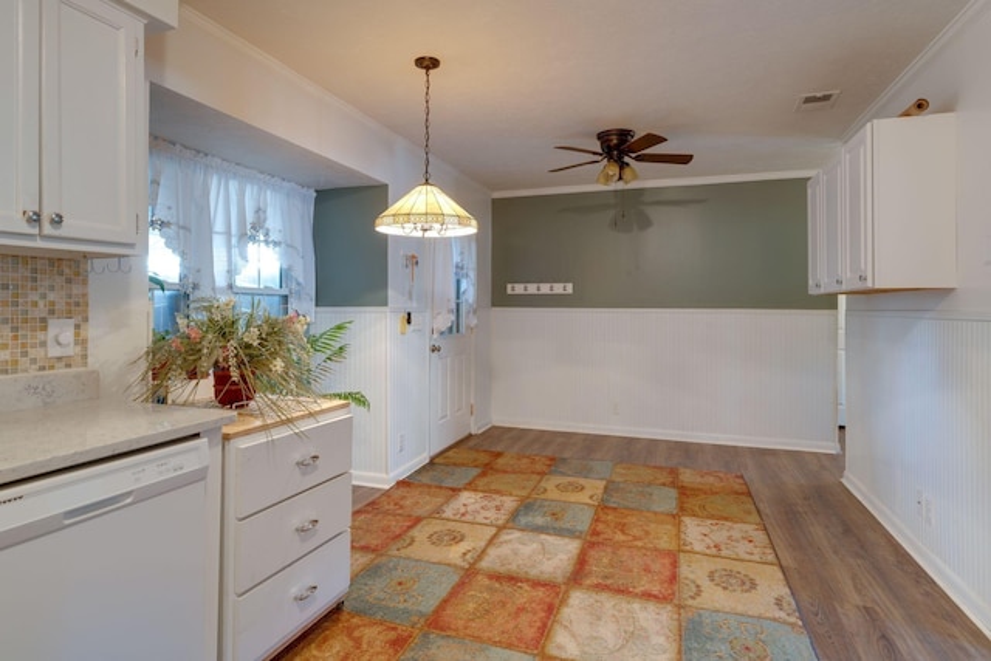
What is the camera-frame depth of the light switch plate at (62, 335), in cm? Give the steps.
Edges: (61, 318), (61, 357)
Real size across the view ≈ 13.4 cm
Size in the image = 357 - 318 = 39 px
Focal length ≈ 530 px
Depth = focal length · real size / size in the image = 530 · 13.4 / 39 = 182.1 cm
